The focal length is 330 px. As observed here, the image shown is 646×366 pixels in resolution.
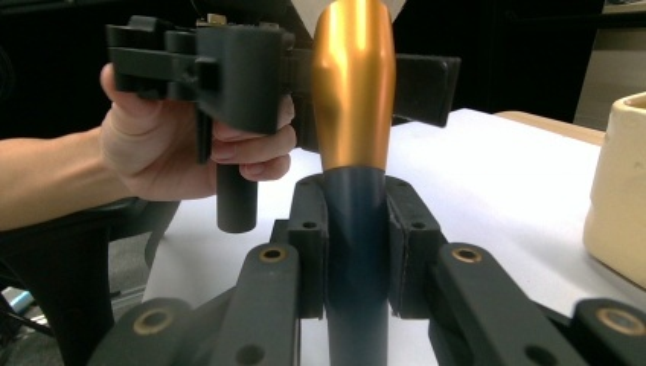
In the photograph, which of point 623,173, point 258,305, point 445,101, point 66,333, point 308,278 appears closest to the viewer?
point 258,305

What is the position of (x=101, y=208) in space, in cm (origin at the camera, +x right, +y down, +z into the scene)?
(-23.9, 2.8, 35.5)

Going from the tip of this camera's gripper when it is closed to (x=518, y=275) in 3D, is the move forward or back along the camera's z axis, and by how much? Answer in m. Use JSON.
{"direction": "forward", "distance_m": 0.117}

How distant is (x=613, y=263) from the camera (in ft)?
0.698

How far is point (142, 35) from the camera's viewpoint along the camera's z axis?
0.100 metres

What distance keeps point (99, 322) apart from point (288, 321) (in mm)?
500

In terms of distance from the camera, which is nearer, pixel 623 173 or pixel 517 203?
pixel 623 173

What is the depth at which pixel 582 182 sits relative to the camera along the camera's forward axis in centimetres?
31.7

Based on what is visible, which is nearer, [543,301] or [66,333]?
[543,301]

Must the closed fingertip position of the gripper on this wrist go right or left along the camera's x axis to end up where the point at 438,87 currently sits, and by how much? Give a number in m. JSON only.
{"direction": "right", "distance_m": 0.031}

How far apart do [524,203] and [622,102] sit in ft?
0.431

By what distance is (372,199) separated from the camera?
77 mm

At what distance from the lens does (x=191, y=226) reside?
0.362 m

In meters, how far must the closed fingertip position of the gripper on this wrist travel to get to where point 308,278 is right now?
0.044

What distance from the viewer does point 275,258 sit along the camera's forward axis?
0.217 feet

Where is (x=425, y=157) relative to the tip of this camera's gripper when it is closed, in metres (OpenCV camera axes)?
(0.125, -0.038, 0.316)

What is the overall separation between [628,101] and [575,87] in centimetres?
130.8

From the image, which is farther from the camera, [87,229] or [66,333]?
[66,333]

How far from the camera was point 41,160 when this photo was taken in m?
0.255

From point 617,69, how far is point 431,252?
5.224 ft

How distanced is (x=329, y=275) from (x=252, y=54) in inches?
2.09

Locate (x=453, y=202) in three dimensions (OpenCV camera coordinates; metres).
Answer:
(0.129, 0.020, 0.325)

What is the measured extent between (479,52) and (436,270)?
132.4 cm

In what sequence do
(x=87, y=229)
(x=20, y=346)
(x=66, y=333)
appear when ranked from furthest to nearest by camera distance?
(x=20, y=346) > (x=66, y=333) > (x=87, y=229)

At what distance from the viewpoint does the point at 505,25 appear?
1.131 metres

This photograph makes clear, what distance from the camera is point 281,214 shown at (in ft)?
1.178

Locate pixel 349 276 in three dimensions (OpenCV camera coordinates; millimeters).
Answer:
(6, 22, 75)
